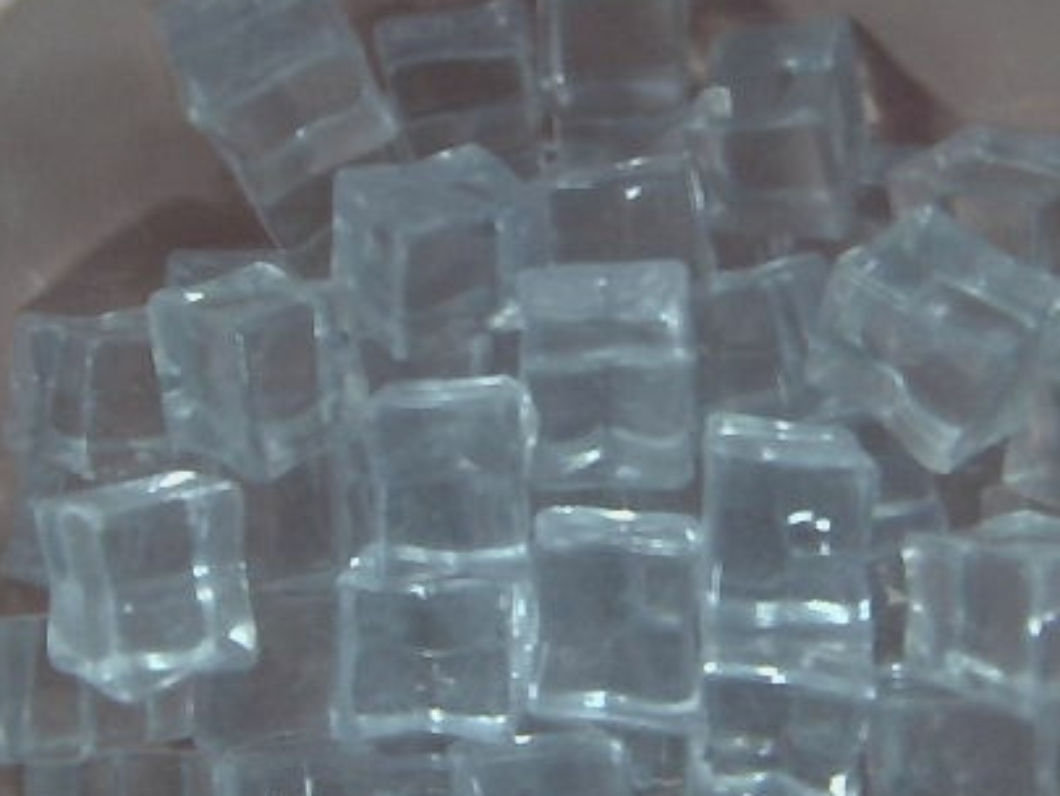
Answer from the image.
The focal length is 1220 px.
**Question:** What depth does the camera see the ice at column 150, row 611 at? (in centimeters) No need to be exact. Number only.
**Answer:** 16

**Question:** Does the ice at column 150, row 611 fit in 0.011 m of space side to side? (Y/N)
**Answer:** N

